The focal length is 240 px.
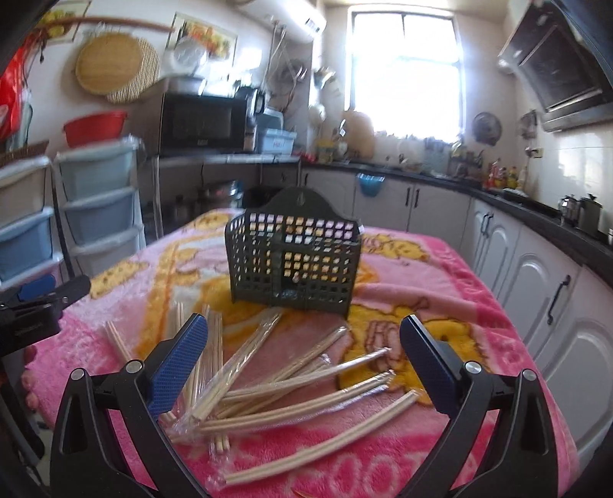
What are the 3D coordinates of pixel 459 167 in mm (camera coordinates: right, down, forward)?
(1277, -692, 1536)

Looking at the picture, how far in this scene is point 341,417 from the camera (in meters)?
0.171

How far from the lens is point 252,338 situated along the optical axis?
0.263m

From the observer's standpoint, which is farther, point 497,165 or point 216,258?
point 497,165

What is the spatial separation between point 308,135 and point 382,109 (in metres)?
0.764

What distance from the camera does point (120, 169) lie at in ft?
1.964

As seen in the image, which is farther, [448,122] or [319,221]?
[448,122]

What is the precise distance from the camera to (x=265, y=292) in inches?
12.72

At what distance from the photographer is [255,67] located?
140.9 centimetres

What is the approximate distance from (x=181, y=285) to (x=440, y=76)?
253.2cm

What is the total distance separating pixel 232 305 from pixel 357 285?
8.05 inches

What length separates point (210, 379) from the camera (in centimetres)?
19.6

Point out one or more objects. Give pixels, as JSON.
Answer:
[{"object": "pink cartoon-bear blanket", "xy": [452, 291]}]

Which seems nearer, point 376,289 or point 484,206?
point 376,289

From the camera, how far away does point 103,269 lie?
24.76 inches

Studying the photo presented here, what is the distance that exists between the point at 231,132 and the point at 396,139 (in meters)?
1.548

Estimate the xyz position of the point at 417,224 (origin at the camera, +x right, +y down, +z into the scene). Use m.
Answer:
(0.770, -0.189, 1.465)

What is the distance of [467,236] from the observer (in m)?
1.238
